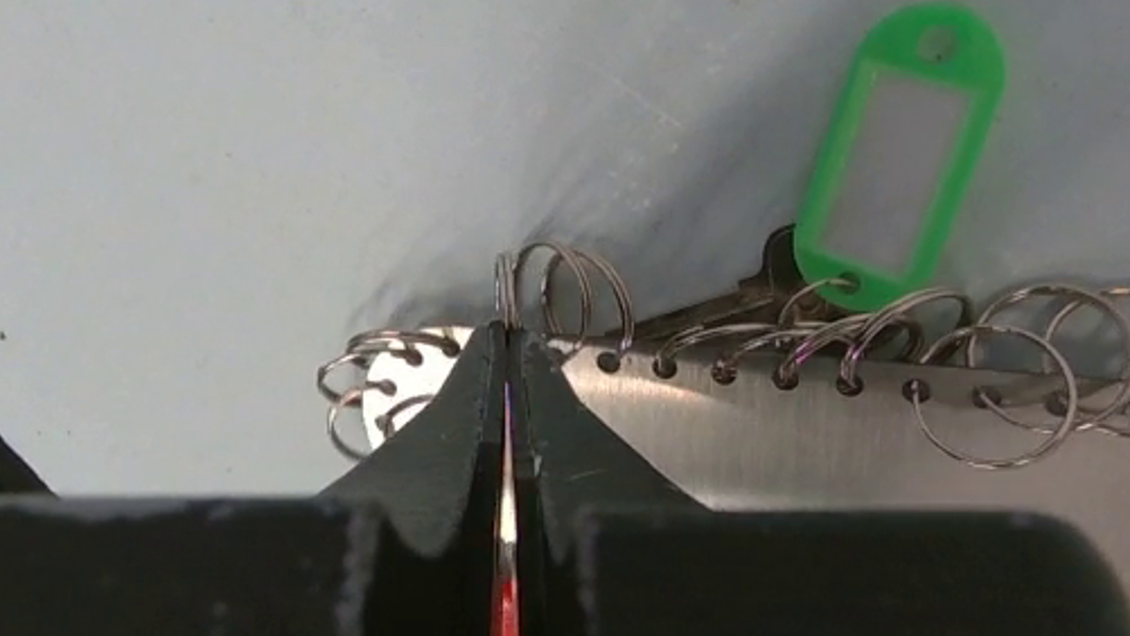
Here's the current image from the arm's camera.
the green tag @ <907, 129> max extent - 2.0 in
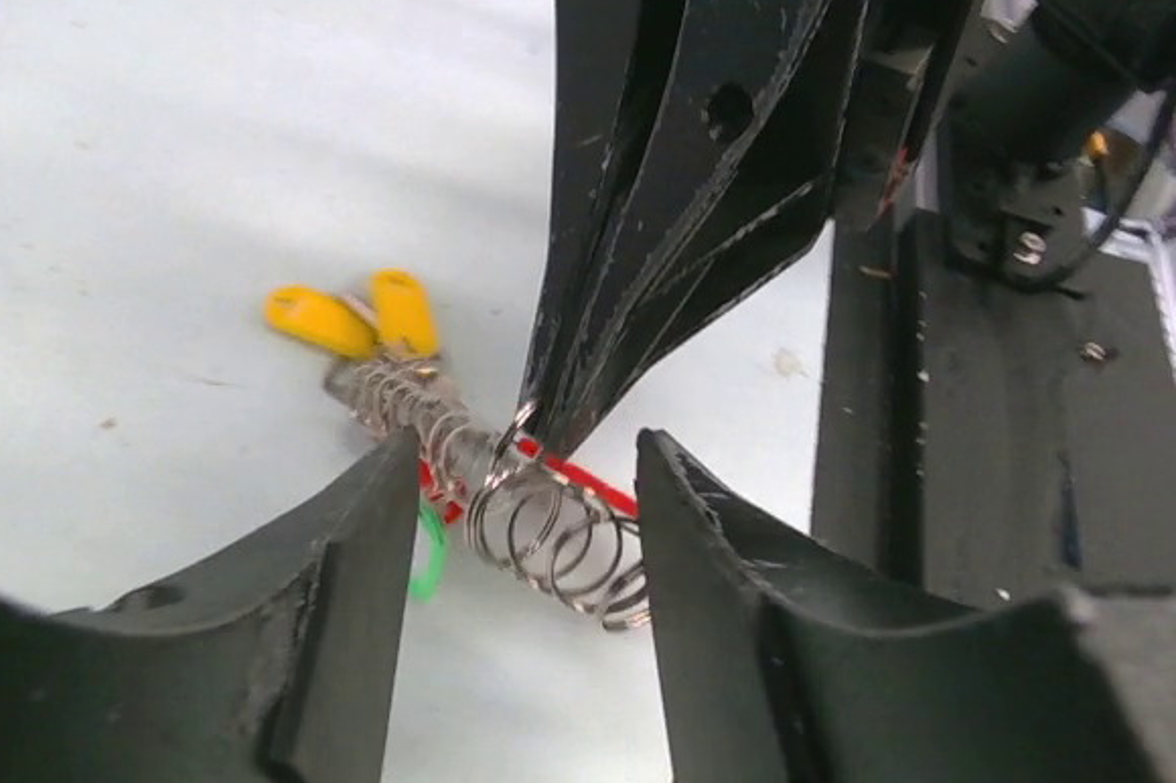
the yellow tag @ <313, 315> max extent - 1.9 in
